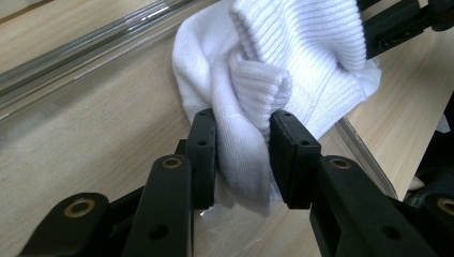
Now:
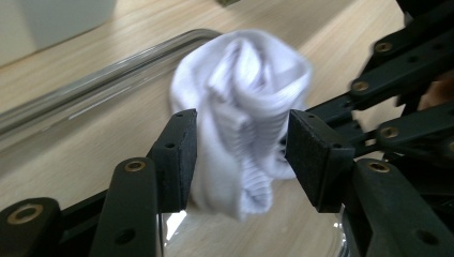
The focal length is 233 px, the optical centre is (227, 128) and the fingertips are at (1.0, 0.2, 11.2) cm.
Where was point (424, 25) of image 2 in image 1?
out of view
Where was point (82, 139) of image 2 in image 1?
[89, 105]
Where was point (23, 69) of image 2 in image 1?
[19, 26]
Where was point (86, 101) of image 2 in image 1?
[89, 60]
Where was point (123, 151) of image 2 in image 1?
[135, 119]
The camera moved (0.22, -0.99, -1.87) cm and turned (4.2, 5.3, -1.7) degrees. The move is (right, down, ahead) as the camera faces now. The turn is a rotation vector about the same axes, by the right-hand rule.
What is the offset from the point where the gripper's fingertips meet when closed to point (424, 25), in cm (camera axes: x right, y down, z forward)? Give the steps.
Same point in image 1: out of view, so can't triangulate
Estimated depth ≈ 11.2 cm
Right of the camera = (x − centre x) × depth / focal length = (424 − 227) × 11.2 / 233 = 9.5 cm
Down from the camera = (y − centre y) × depth / focal length = (25 − 128) × 11.2 / 233 = -5.0 cm
Offset = (right, down, depth) − fingertips = (9.5, -5.0, 11.2) − (1.0, 0.2, 11.2) = (8.5, -5.2, 0.0) cm
Between the fingers? no
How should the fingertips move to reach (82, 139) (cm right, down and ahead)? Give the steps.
Same point in image 1: (89, 105)
Lens distortion: small
Without the rotation = (89, 105) rotated by (-4.2, -5.3, 1.7) degrees = (60, 117)
Shift in x = 60 − 82 = -22 px
Pixels from centre = 60 − 227 = -167 px
Depth = (focal length × move right − pixels from centre × move ahead) / shift = (233 × 0.22 − (-167) × (-1.87)) / (-22) = (51.26 − 312.29) / (-22) = -261.03 / (-22) = 11.9 cm
Right of the camera = (x − centre x) × depth / focal length = (82 − 227) × 11.9 / 233 = -7.4 cm
Down from the camera = (y − centre y) × depth / focal length = (139 − 128) × 11.9 / 233 = 0.6 cm
Offset = (right, down, depth) − fingertips = (-7.4, 0.6, 11.9) − (1.0, 0.2, 11.2) = (-8.4, 0.4, 0.7) cm
Between the fingers? no
